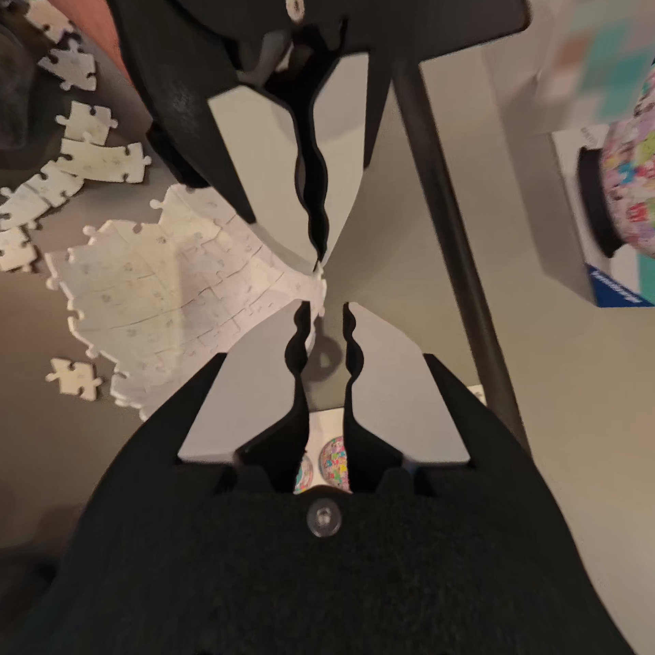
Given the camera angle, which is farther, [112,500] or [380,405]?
[380,405]

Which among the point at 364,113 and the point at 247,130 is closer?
the point at 247,130

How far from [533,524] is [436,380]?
39mm

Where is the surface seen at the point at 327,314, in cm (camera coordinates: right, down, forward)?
(0.0, -1.1, 21.8)

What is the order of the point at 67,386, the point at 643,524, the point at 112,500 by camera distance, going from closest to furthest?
1. the point at 112,500
2. the point at 67,386
3. the point at 643,524

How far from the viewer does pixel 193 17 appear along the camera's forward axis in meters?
0.07

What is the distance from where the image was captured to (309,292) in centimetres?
17.4

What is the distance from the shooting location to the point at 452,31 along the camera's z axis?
21.1 centimetres

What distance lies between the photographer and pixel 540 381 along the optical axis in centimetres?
22.6

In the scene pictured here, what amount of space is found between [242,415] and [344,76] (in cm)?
11.9

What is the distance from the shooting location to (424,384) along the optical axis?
82 millimetres

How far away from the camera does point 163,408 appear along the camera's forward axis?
0.07m

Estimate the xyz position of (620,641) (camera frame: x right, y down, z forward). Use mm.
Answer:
(43, 46, 40)

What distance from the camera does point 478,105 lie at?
0.21 m

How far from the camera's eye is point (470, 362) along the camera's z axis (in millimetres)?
224

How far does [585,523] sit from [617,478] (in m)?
0.05

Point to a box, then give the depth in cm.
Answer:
[567,198], 22.0 cm

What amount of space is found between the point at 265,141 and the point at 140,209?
167mm
